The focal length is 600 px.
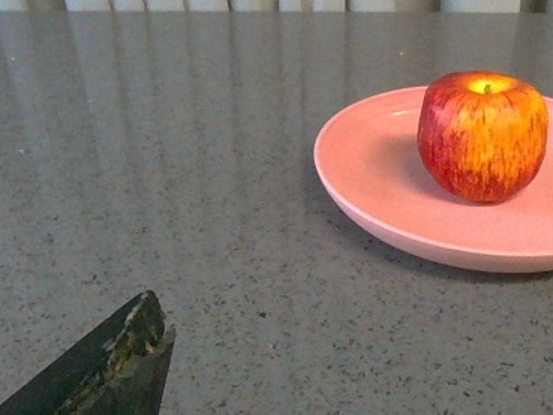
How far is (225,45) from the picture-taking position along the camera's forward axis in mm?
603

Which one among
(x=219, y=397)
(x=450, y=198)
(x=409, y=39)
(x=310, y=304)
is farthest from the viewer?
(x=409, y=39)

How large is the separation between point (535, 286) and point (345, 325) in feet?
0.308

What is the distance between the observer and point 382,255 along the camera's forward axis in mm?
300

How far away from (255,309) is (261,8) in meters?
0.525

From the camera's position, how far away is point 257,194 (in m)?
0.359

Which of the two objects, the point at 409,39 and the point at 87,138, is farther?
the point at 409,39

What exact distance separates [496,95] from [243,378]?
0.610ft

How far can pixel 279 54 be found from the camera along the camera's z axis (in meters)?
0.577

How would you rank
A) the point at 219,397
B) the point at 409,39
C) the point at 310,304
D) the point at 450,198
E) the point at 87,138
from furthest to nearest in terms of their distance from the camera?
the point at 409,39
the point at 87,138
the point at 450,198
the point at 310,304
the point at 219,397

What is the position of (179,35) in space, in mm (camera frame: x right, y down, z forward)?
(-101, -181, 636)

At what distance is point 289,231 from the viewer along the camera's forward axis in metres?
0.324

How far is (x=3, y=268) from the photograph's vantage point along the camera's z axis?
1.033 ft

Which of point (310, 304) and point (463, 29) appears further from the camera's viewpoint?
point (463, 29)

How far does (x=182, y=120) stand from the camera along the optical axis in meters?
0.456

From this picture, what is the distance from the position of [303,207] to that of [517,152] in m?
0.122

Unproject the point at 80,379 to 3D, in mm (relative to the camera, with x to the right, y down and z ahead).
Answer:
(-25, 22, 80)

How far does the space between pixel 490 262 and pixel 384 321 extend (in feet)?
0.177

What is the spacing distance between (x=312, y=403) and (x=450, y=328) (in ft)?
0.228

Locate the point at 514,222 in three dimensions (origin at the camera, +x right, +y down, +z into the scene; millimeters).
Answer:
(128, 8, 310)

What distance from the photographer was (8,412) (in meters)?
0.077

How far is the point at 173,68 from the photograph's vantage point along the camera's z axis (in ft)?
1.822

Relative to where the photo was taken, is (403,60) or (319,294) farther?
(403,60)
